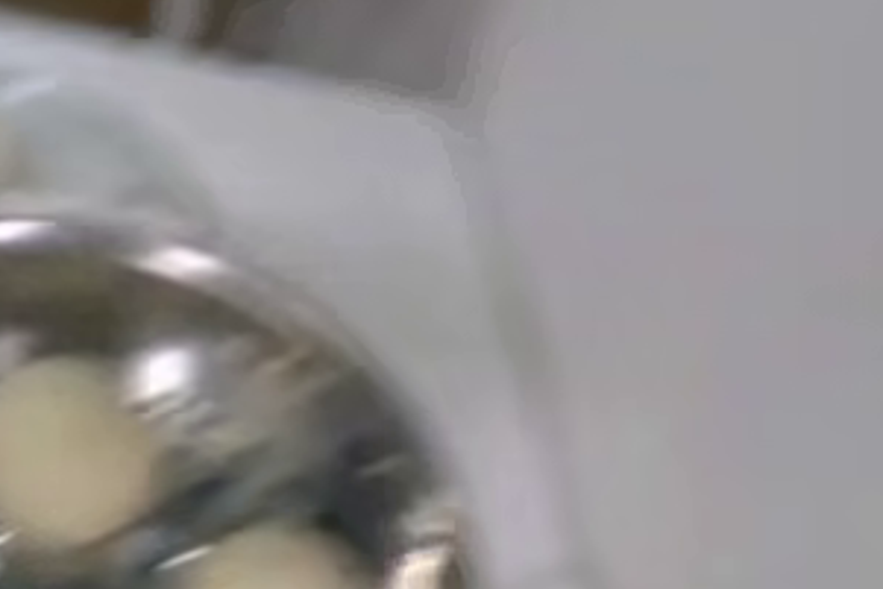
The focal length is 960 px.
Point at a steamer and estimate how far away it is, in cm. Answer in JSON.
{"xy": [415, 531], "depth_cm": 36.7}
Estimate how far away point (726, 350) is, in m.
0.53
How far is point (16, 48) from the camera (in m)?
0.71
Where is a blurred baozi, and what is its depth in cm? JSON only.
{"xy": [54, 455], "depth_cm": 35.9}
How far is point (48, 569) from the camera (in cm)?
37.4
